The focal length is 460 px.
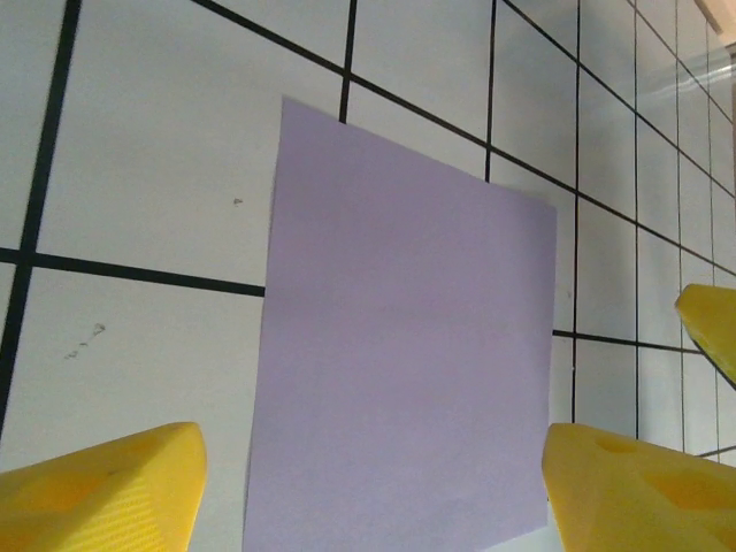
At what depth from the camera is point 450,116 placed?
0.240m

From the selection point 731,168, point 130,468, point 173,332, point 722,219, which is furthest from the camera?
point 731,168

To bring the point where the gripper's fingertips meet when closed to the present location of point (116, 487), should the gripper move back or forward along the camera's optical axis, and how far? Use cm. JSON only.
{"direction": "back", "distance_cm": 2.8}

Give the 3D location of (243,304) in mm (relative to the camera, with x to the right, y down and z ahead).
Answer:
(-44, 9, 164)

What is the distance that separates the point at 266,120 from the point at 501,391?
0.186m

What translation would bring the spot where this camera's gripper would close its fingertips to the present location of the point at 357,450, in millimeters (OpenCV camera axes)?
(-5, 38, 97)

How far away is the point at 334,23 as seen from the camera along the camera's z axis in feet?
0.644

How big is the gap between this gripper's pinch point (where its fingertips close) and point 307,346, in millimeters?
89

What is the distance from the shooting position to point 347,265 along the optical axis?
7.61 inches

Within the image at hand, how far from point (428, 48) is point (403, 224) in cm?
9.6

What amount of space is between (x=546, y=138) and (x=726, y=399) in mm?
411

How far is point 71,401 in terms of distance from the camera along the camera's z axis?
0.130 meters

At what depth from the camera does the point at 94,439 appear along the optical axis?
0.133m

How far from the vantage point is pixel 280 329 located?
0.564 feet

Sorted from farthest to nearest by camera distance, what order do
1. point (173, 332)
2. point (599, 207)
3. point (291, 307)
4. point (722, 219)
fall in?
1. point (722, 219)
2. point (599, 207)
3. point (291, 307)
4. point (173, 332)

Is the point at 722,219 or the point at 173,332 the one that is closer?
the point at 173,332

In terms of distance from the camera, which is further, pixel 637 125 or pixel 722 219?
pixel 722 219

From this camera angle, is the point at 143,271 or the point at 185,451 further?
the point at 143,271

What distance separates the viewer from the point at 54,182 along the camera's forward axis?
13.1 centimetres

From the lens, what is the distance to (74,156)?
0.134 m

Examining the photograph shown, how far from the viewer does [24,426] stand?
12.3 centimetres

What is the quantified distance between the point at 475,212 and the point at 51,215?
19.2 cm

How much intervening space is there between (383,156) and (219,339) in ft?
0.362

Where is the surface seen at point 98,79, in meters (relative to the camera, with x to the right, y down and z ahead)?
(-0.083, -0.062, 0.139)

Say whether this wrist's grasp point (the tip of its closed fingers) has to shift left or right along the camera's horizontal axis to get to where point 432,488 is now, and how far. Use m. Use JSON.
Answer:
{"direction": "right", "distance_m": 0.031}

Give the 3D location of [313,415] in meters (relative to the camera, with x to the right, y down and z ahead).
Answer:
(-0.021, 0.054, 0.179)

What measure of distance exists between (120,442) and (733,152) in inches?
29.24
